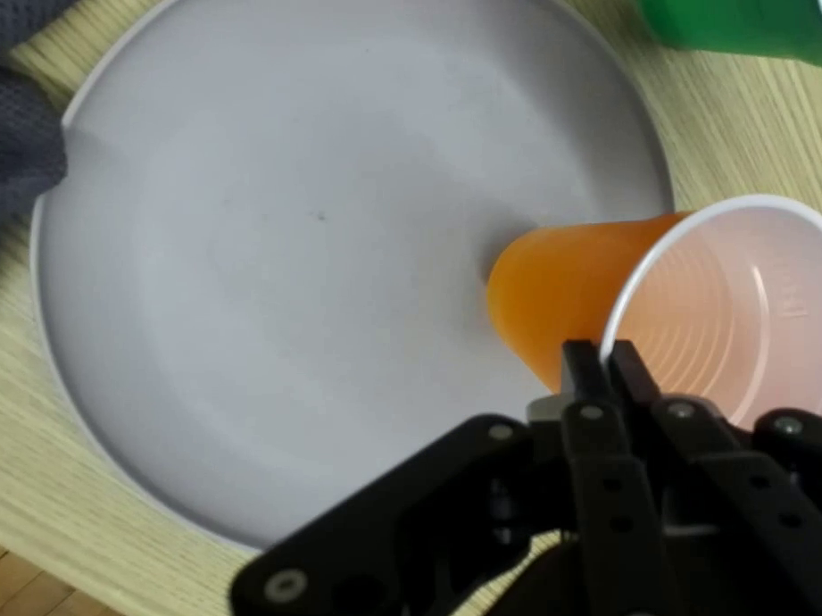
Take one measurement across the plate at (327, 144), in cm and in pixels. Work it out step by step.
Real span ≈ 25.5 cm
Edges: (51, 359), (619, 67)
Span in the image = √((619 − 51)² + (359 − 67)²) = 639 px
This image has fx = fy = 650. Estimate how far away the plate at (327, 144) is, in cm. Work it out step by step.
Distance = focal length × real span ÷ span in the image = 650 × 25.5 ÷ 639 = 25.9 cm
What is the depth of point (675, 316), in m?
0.24
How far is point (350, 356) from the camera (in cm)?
28.8
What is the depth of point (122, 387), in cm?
26.2
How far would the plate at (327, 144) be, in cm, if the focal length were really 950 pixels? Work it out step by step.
Distance = focal length × real span ÷ span in the image = 950 × 25.5 ÷ 639 = 37.9 cm
